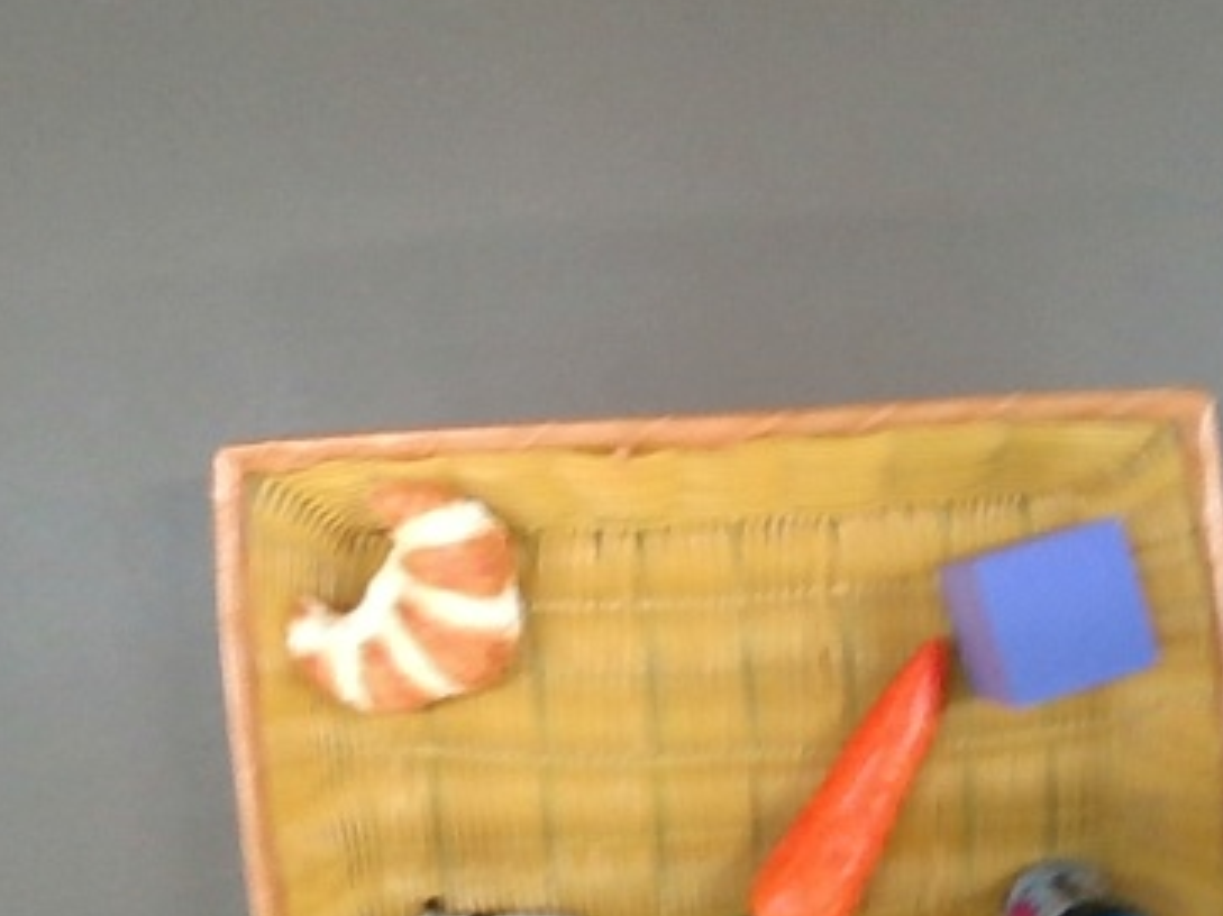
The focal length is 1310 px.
Which is the shorter object by length in real life, the basket at x=729, y=570 or the purple-blue block at x=1049, y=611? Answer in JSON.
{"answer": "purple-blue block"}

relative to the purple-blue block at x=1049, y=611, is the basket at x=729, y=570 left or right in the picture? Answer in JSON.
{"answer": "left"}

right or left: where does the basket at x=729, y=570 have to go to get to the croissant? Answer in JSON.
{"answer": "left"}

